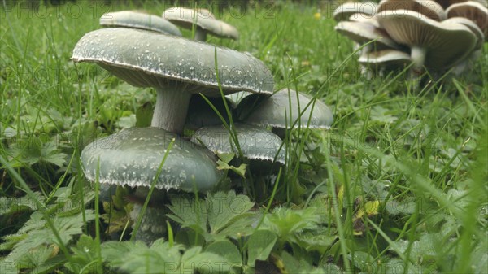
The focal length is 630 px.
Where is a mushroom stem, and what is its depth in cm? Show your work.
Position in the image: (171, 110)
Opposite edges: (167, 129), (174, 90)
Span in pixels = sqrt((174 - 167)^2 + (129 - 90)^2) = 40 px
Actual span: about 1.8 cm
Depth = focal length * actual span / span in pixels = 630 * 1.8 / 40 = 28.4 cm
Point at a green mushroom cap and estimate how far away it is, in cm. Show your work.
Position in the image: (147, 158)
Opposite edges: (82, 154), (220, 173)
Span in pixels = sqrt((220 - 82)^2 + (173 - 154)^2) = 139 px
Actual span: about 5.2 cm
Depth = focal length * actual span / span in pixels = 630 * 5.2 / 139 = 23.6 cm
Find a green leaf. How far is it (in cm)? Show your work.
Position in the image: (215, 215)
Opposite edges: (167, 215), (251, 215)
Span in pixels = 251 - 167 = 84 px
Actual span: about 3.1 cm
Depth = focal length * actual span / span in pixels = 630 * 3.1 / 84 = 23.2 cm
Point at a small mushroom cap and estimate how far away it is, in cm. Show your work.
Position in the image: (172, 62)
Opposite edges: (76, 45), (272, 80)
Span in pixels = sqrt((272 - 76)^2 + (80 - 45)^2) = 199 px
Actual span: about 7.7 cm
Depth = focal length * actual span / span in pixels = 630 * 7.7 / 199 = 24.4 cm
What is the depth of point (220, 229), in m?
0.229
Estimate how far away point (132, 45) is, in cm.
23.9
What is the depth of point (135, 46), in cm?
23.9
